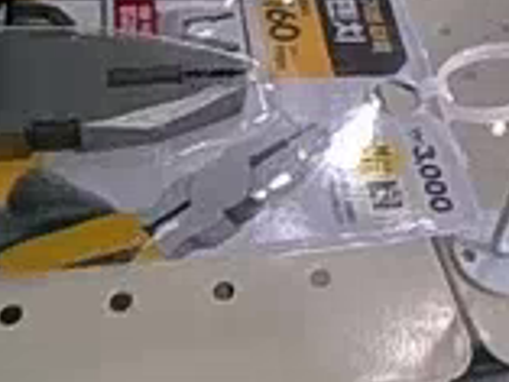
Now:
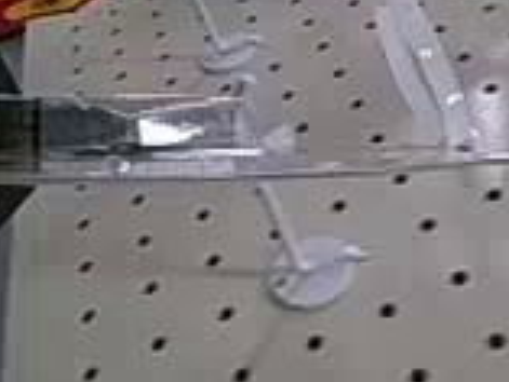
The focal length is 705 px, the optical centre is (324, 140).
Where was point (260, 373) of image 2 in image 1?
out of view
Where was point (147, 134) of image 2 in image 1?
moved
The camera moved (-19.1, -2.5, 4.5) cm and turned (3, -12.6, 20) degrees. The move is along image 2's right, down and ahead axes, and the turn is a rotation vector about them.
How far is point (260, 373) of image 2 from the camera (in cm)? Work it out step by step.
Match in image 1: out of view, so can't triangulate
Depth: about 25.3 cm
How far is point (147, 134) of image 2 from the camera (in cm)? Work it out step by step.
Match in image 1: it moved, so can't triangulate
Depth: about 10.8 cm
